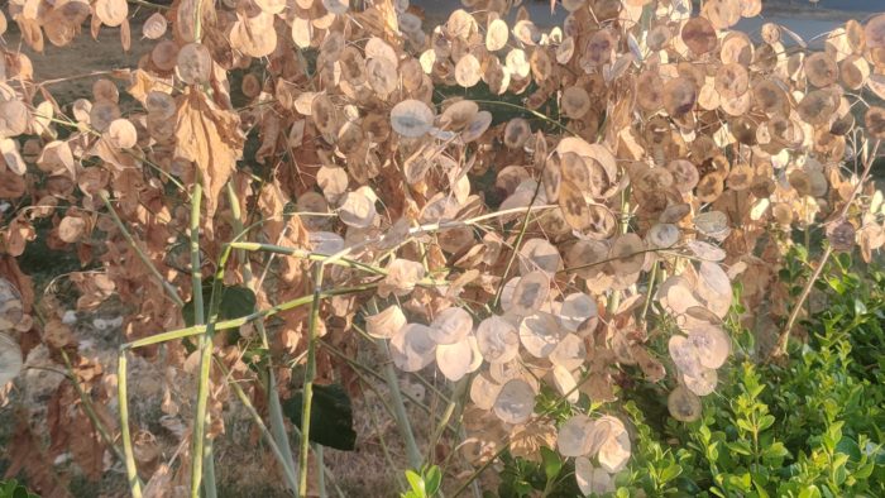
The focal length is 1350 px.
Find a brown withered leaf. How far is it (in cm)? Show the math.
Position in the image: (207, 142)
Endpoints: (194, 87), (210, 219)
Size in pixels = √((210 − 194)² + (219 − 87)²) = 133 px
True size ≈ 9.3 cm
Distance = focal length × true size ÷ size in pixels = 1350 × 9.3 ÷ 133 = 94.4 cm
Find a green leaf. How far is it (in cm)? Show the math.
Position in the image: (326, 416)
Endpoints: (297, 392), (355, 443)
Size in pixels = √((355 − 297)² + (443 − 392)²) = 77 px
True size ≈ 6.5 cm
Distance = focal length × true size ÷ size in pixels = 1350 × 6.5 ÷ 77 = 114.0 cm
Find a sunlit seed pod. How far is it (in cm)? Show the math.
Position in the image: (613, 445)
Endpoints: (613, 417), (615, 473)
Size in pixels = √((615 − 613)² + (473 − 417)²) = 56 px
True size ≈ 3.6 cm
Distance = focal length × true size ÷ size in pixels = 1350 × 3.6 ÷ 56 = 86.8 cm
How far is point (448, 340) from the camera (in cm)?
84.6
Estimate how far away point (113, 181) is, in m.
1.164
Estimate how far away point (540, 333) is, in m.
0.868
